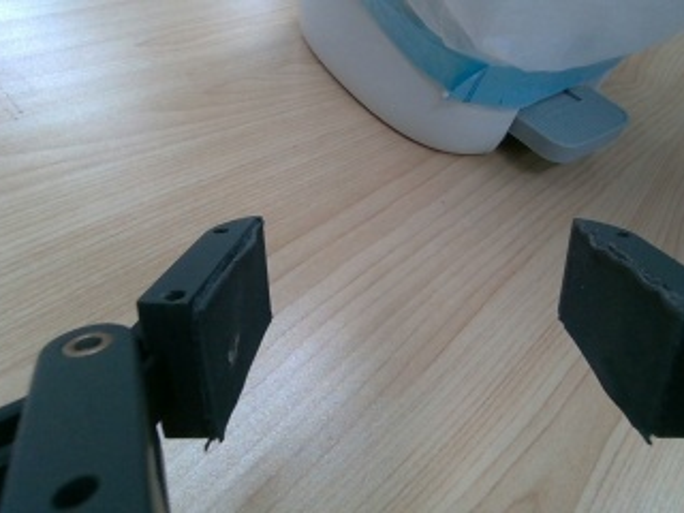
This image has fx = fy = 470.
> Which would the camera see as farther away: the spot at pixel x=204, y=131 or the spot at pixel x=638, y=402?
The spot at pixel x=204, y=131.
> Checking: how far is the spot at pixel x=597, y=289 from my camera right now?
About 9.1 cm.
> Camera-to-spot at pixel x=204, y=219 range?
About 20.3 cm.
